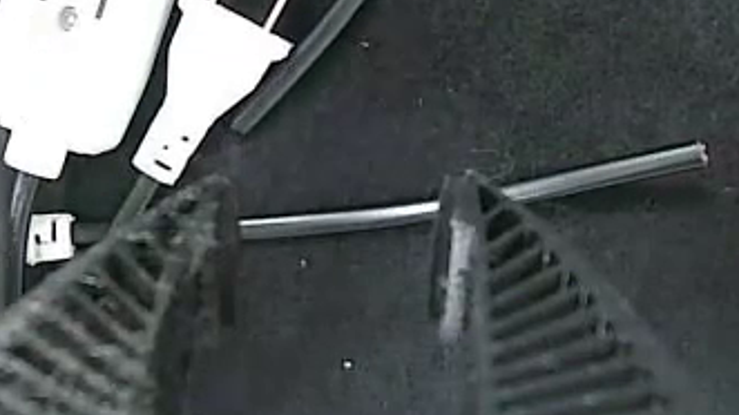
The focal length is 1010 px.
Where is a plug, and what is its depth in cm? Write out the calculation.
Location: (222, 54)
Edges: (177, 31), (249, 94)
Span in the image = sqrt((249 - 177)^2 + (94 - 31)^2) = 96 px
Actual span: about 1.9 cm
Depth = focal length * actual span / span in the image = 1010 * 1.9 / 96 = 20.0 cm
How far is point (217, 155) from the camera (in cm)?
21.0
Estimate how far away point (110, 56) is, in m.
0.20
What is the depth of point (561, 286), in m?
0.11
